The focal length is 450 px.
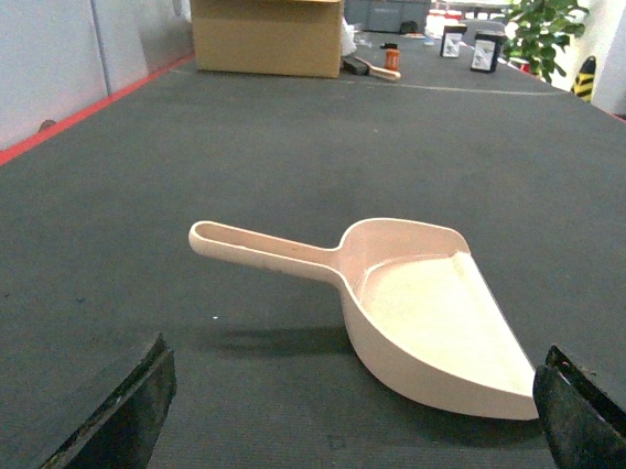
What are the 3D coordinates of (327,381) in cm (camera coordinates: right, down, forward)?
(1.2, 11.8, 35.4)

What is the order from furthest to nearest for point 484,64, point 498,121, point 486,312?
point 484,64 → point 498,121 → point 486,312

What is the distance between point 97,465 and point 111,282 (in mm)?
431

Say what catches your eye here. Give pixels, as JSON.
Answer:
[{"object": "box", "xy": [270, 25]}]

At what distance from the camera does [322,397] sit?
0.340 m

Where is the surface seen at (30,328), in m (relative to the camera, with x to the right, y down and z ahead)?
(-0.253, 0.085, 0.401)

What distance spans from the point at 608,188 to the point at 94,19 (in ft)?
3.802

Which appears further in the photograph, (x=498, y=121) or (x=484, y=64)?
(x=484, y=64)

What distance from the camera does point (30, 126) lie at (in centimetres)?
86.9

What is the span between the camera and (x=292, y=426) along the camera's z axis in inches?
12.51

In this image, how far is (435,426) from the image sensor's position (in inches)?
12.33

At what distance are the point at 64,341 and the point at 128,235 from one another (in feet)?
0.663

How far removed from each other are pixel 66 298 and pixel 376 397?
1.030 ft

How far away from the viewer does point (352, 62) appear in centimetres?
158.0

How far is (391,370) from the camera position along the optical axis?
1.087 ft

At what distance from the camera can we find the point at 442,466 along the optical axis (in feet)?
0.948

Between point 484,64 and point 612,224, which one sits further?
point 484,64

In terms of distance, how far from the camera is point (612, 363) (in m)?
0.361
